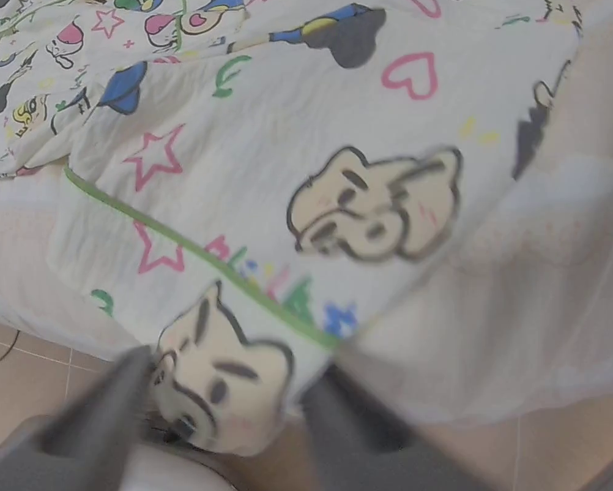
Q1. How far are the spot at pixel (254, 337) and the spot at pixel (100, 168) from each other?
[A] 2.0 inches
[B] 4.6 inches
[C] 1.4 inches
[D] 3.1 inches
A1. [D]

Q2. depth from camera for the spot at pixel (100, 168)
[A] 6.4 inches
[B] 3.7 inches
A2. [B]

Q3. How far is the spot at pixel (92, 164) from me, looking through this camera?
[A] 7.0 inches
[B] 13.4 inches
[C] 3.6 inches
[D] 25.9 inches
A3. [C]

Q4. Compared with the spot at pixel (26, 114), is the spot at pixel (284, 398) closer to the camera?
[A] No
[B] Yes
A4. [B]

